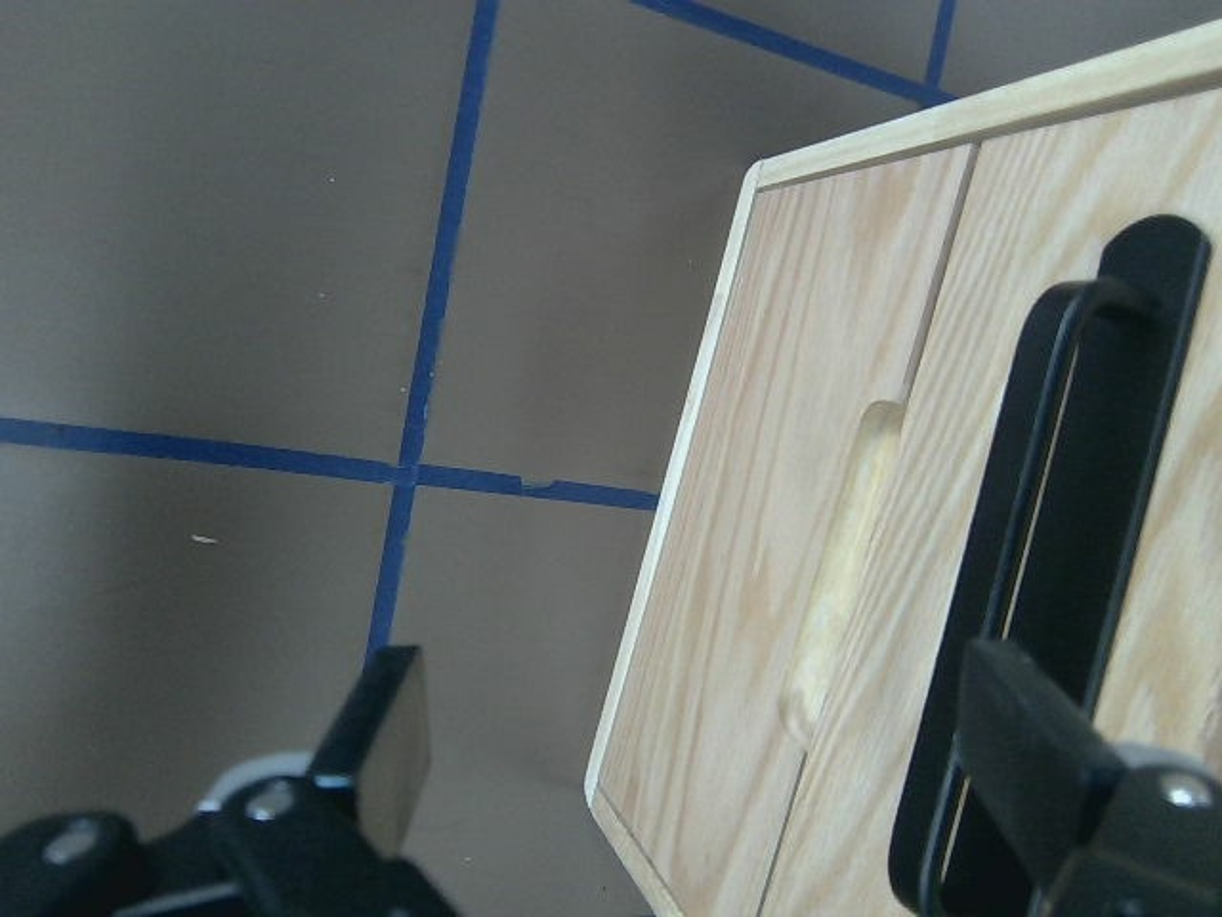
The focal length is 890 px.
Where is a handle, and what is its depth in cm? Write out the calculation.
Pixel: (1083, 415)
Edge pixels: (967, 544), (1126, 585)
Span in pixels = sqrt((1126 - 967)**2 + (585 - 544)**2) = 164 px
True span ~ 3.8 cm
Depth = focal length * true span / span in pixels = 890 * 3.8 / 164 = 20.6 cm
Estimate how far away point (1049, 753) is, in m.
0.113
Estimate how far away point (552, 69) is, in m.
0.403
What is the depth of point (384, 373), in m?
0.398
